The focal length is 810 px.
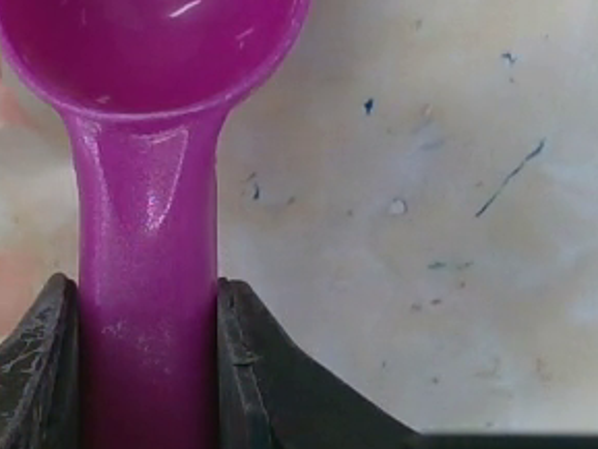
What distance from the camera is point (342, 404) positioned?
0.093 m

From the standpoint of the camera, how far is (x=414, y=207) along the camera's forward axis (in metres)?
0.207

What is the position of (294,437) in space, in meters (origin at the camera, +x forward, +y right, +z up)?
(0.082, -0.001, -0.021)

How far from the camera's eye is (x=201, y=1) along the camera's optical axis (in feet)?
0.479

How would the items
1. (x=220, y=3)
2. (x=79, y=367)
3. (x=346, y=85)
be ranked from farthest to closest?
(x=346, y=85), (x=220, y=3), (x=79, y=367)

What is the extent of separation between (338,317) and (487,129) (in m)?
0.059

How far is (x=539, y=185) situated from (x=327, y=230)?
53mm

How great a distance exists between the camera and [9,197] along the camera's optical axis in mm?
196

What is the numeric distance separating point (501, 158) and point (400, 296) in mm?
42

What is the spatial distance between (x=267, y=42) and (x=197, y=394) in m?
0.060

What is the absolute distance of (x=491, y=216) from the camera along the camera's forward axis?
20.9 cm

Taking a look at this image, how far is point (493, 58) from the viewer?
0.204 metres

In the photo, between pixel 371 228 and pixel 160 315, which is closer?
pixel 160 315

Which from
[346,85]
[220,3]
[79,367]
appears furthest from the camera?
[346,85]

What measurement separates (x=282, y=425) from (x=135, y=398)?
4.5 cm

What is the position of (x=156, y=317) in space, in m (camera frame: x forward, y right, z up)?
(0.125, -0.022, -0.014)

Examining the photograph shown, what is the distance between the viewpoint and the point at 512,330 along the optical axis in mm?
213

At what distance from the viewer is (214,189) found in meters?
0.132

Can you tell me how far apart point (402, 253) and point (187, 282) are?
0.300ft

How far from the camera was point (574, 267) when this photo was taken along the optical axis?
0.212 metres

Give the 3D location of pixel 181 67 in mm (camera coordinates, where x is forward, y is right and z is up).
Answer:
(141, -21, 28)

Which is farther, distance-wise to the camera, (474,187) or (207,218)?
(474,187)

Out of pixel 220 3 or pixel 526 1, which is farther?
pixel 526 1
